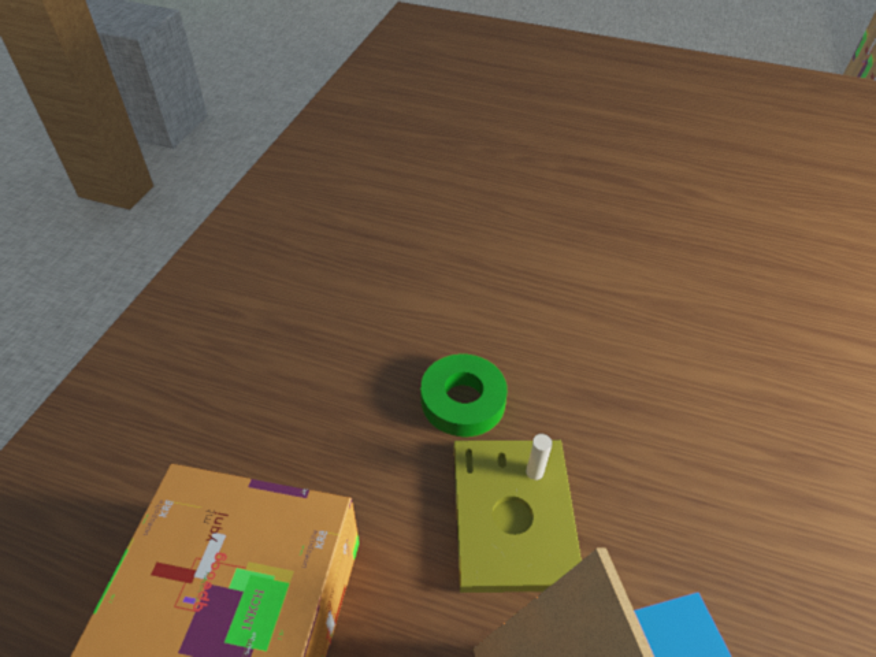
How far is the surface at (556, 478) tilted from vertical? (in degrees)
90°.
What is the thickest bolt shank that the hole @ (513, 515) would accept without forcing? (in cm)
3.0 centimetres.
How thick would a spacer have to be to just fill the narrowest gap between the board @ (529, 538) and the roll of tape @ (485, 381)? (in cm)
1.1 centimetres.
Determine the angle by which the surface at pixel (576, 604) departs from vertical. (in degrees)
26°.
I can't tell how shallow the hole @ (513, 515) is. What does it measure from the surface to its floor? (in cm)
0.8 centimetres.
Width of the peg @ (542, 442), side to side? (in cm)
1.3 centimetres.
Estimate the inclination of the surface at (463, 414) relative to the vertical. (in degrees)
90°.
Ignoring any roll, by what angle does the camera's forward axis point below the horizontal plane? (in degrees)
49°.
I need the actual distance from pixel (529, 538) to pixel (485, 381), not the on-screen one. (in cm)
13.4 centimetres.
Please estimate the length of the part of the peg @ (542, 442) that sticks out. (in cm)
4.2 centimetres.
